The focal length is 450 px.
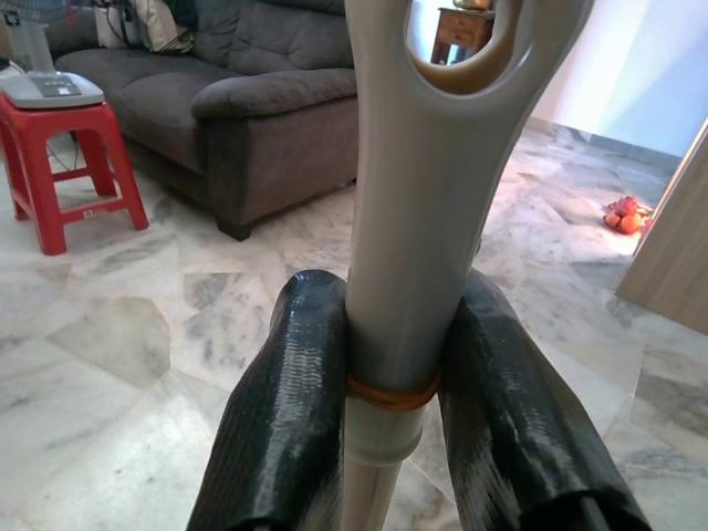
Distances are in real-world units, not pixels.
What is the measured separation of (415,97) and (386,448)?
74 millimetres

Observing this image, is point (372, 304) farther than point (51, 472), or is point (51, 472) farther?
point (51, 472)

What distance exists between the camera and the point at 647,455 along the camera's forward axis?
1.003m

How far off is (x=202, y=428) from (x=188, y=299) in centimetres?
43.8

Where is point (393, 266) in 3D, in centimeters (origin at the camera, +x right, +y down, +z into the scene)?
(0.6, 0.0, 7.0)

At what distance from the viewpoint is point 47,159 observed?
1.270 m

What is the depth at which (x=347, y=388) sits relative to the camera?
8.5cm

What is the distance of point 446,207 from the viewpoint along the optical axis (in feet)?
0.212

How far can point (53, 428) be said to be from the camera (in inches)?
36.56

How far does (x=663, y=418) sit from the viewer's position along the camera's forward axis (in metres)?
1.097

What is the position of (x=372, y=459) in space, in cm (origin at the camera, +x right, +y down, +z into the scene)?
(0.4, 4.4, 10.0)

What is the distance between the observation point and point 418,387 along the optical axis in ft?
0.276

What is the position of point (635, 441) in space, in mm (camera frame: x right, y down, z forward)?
(646, 412, 1030)

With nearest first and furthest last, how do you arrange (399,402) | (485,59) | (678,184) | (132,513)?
(485,59) → (399,402) → (132,513) → (678,184)

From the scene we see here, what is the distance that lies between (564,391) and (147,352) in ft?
3.914

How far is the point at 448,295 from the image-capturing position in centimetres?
7.4

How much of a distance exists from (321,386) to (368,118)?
1.45 inches

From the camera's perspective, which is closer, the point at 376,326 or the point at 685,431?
the point at 376,326

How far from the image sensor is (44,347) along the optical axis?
1.089 m

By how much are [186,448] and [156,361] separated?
0.262 m

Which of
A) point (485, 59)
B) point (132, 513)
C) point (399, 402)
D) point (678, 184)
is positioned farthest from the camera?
point (678, 184)

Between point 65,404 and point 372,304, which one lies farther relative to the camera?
point 65,404
